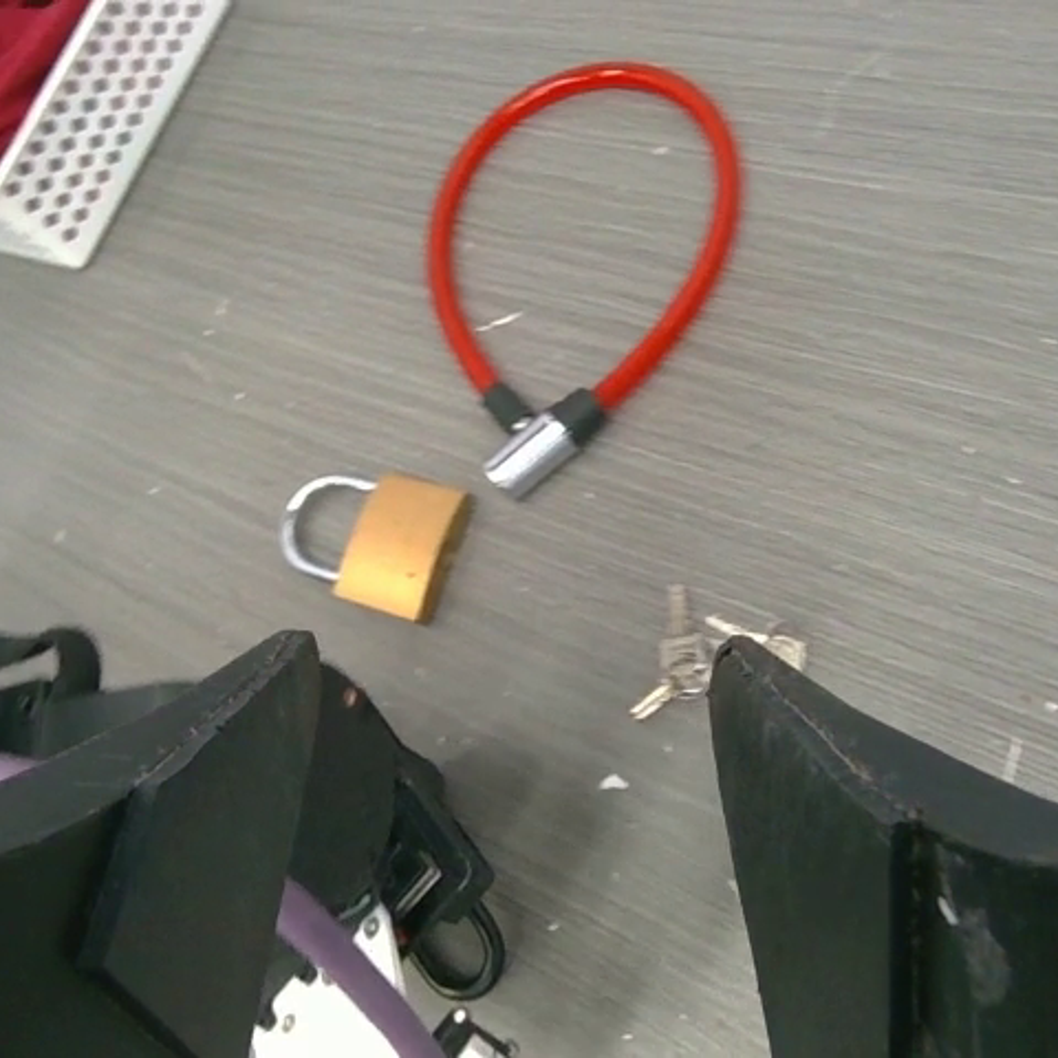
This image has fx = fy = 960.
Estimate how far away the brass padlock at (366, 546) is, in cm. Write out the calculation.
True size ~ 6.5 cm
Endpoints: (349, 601), (389, 475)
Size in pixels = sqrt((389 - 349)**2 + (601 - 475)**2) = 132 px
Depth = focal length * true size / size in pixels = 960 * 6.5 / 132 = 47.3 cm
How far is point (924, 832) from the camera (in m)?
0.07
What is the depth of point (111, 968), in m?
0.07
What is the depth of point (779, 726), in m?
0.11
